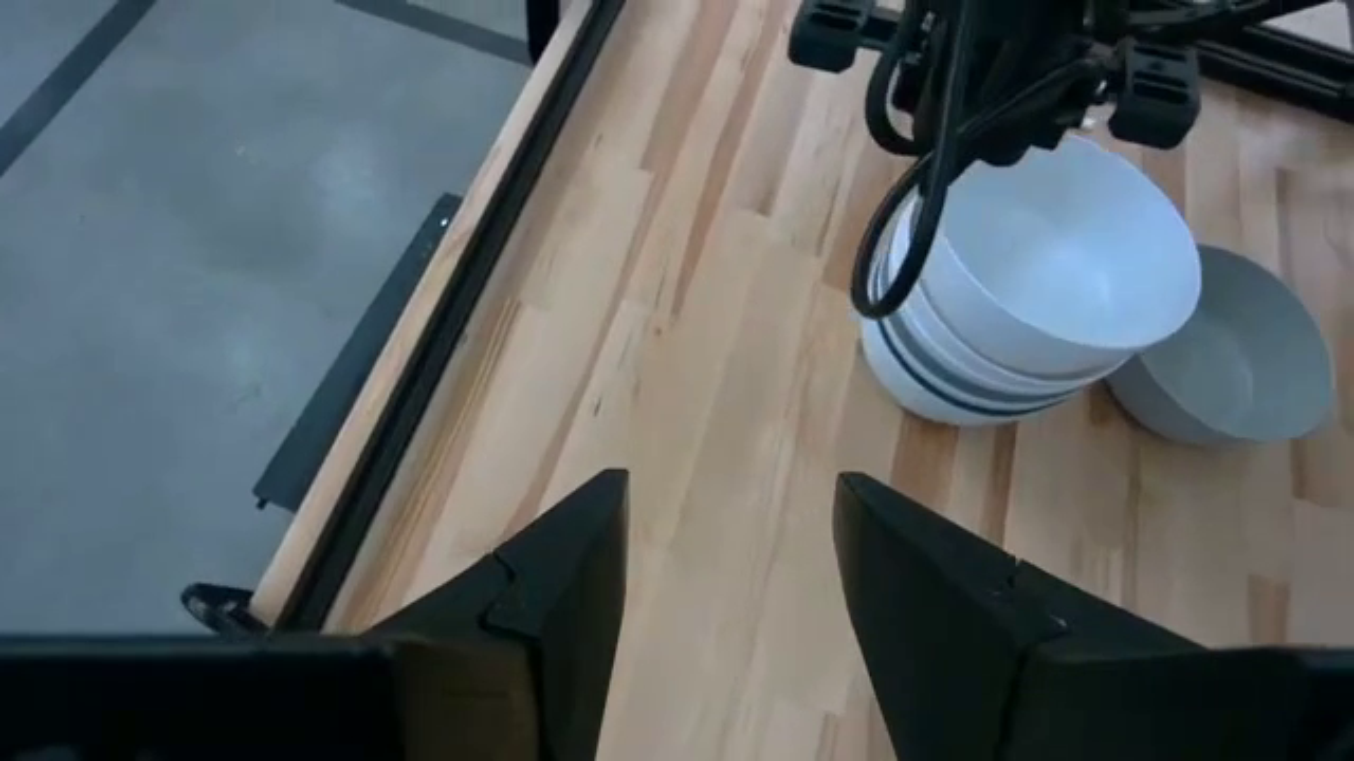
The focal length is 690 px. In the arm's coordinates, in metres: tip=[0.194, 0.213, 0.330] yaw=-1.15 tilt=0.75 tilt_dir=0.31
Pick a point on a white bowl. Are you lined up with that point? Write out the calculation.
White bowl: at (1060, 275)
Going straight down, the gripper lands at: (644, 632)
Gap right in the image ~ 0.247 m
Gap up in the image ~ 0.200 m
Image right, in the arm's axes = (cos(yaw), sin(yaw)) = (cos(-1.15), sin(-1.15)) = (0.408, -0.913)
Image up, in the arm's axes = (-sin(yaw), cos(yaw)) = (0.913, 0.408)
Move = gap right * image right + gap up * image up = 0.247 * (0.408, -0.913) + 0.200 * (0.913, 0.408) = (0.283, -0.144) m
Target = tip + move = (0.194, 0.213) + (0.283, -0.144) = (0.477, 0.069) m
Distance to move = sqrt(0.283**2 + (-0.144)**2) = 0.318 m
Lined up (within 0.02 m)? 0.318 >= 0.02, so no
